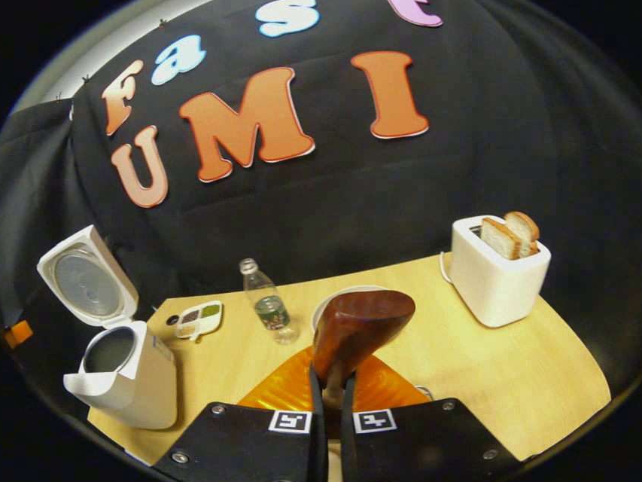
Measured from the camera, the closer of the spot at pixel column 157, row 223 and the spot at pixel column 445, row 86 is the spot at pixel column 445, row 86.
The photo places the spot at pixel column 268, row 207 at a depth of sixty-seven centimetres.
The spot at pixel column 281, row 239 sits seventy-one centimetres from the camera.
